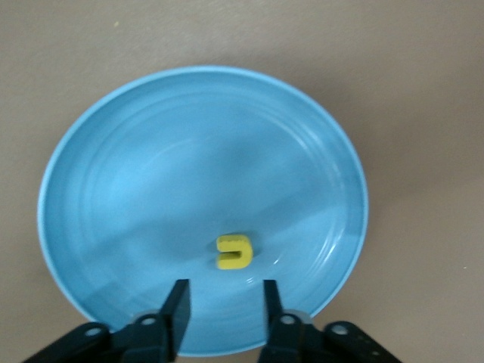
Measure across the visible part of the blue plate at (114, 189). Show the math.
True size ≈ 19.3 cm
Opposite edges: (56, 149), (353, 267)
Apparent size = √((353 - 56)² + (267 - 149)²) = 320 px
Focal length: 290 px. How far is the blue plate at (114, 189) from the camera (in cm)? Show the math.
Depth = focal length × true size / apparent size = 290 × 19.3 / 320 = 17.5 cm
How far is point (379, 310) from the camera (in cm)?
25.1
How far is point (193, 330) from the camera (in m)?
0.213
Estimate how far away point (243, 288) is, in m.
0.217
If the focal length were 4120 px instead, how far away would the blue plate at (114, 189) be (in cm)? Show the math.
Depth = focal length × true size / apparent size = 4120 × 19.3 / 320 = 248.5 cm
